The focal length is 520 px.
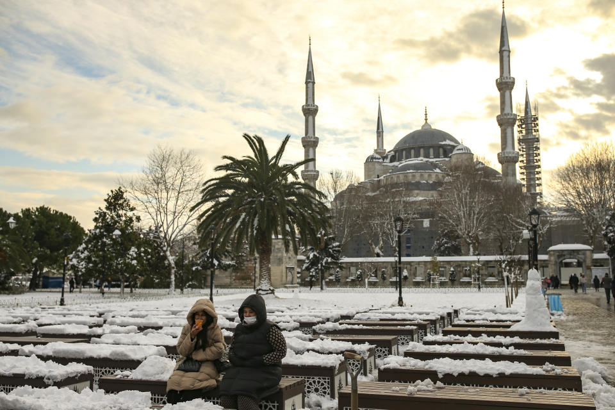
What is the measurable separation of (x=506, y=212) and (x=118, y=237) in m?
36.3

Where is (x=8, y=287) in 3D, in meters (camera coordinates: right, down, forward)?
(-20.01, 5.51, 34.69)

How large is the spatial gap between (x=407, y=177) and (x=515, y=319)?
67.5 metres

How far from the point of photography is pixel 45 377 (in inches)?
207

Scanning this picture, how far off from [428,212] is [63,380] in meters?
67.4

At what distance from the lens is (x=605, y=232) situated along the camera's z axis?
29438 millimetres

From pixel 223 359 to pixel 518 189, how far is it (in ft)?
181

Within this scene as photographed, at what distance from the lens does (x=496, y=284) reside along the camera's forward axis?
42.6 meters

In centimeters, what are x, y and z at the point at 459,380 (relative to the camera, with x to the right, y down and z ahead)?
(159, 184, 545)

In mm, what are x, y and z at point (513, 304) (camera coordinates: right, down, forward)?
(8399, 4062, 21125)

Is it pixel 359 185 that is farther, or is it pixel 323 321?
pixel 359 185

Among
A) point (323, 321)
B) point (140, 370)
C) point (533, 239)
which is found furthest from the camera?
point (533, 239)

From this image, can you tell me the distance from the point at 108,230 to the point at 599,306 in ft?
97.6

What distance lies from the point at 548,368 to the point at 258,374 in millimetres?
3087

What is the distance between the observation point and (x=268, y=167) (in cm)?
2511

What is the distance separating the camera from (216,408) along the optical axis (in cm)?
403

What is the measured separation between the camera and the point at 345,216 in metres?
57.2

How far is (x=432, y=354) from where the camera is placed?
21.8ft

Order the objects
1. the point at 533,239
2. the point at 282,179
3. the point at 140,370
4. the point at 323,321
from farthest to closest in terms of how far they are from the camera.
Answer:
the point at 282,179, the point at 533,239, the point at 323,321, the point at 140,370

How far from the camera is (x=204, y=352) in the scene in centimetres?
495

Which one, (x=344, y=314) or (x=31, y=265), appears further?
(x=31, y=265)

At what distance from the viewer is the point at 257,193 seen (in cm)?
2481

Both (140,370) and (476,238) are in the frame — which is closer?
(140,370)
